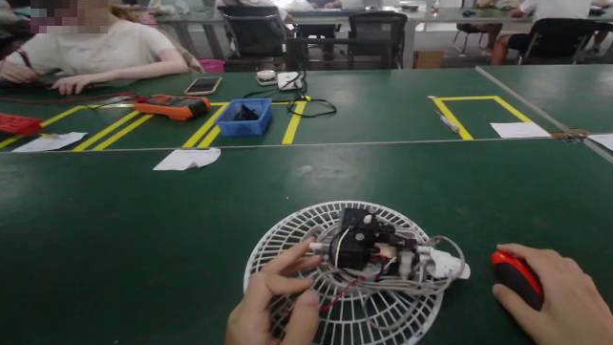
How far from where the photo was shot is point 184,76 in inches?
45.93

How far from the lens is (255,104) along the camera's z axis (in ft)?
2.407

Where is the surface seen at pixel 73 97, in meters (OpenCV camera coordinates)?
(-0.692, -0.315, 1.025)

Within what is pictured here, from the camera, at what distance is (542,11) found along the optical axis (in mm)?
1687

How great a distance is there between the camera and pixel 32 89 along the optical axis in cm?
106.6

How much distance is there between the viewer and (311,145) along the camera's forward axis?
0.633 meters

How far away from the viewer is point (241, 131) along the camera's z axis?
0.681m

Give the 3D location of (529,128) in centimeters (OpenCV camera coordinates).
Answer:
(49.6, -12.2, 58.4)

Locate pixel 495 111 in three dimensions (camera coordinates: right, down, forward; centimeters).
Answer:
(46.7, -19.3, 65.7)

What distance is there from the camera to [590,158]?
479 millimetres

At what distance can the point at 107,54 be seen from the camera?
1.205 metres

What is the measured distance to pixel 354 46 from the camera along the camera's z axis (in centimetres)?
251.7
